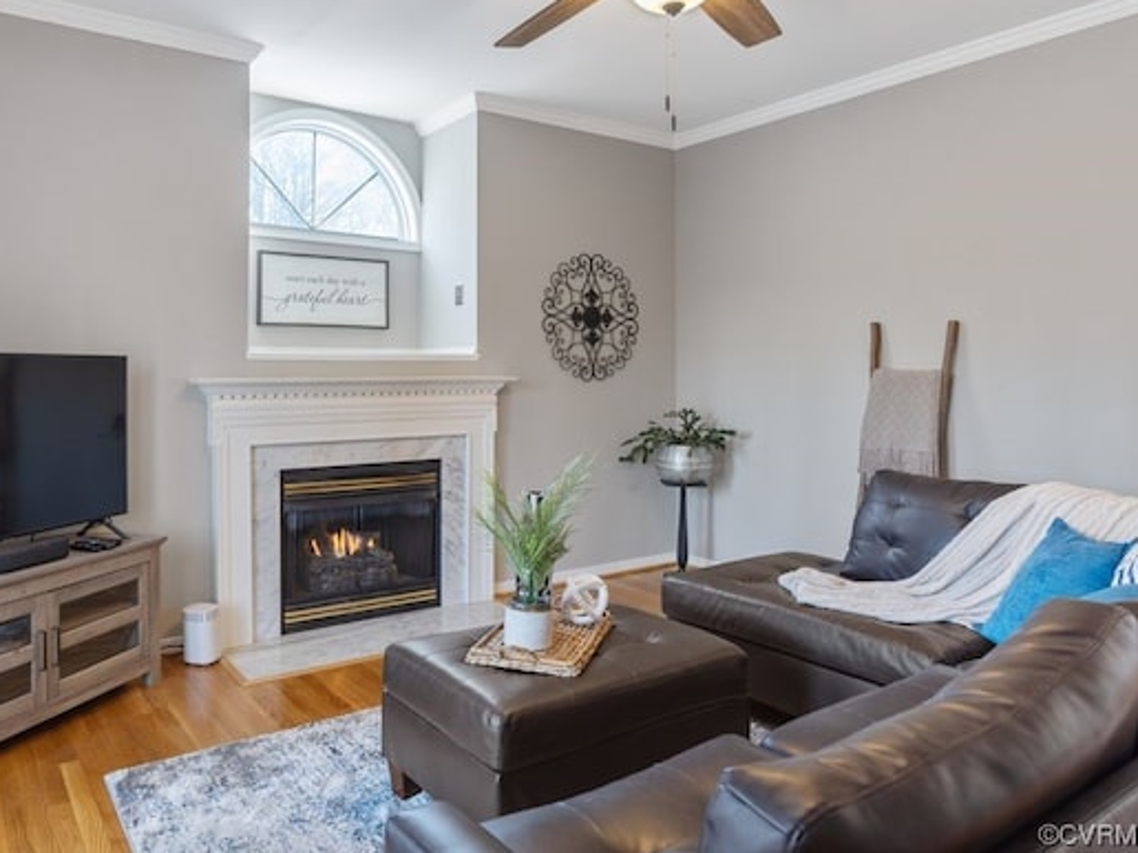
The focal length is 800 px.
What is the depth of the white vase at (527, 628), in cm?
227.0
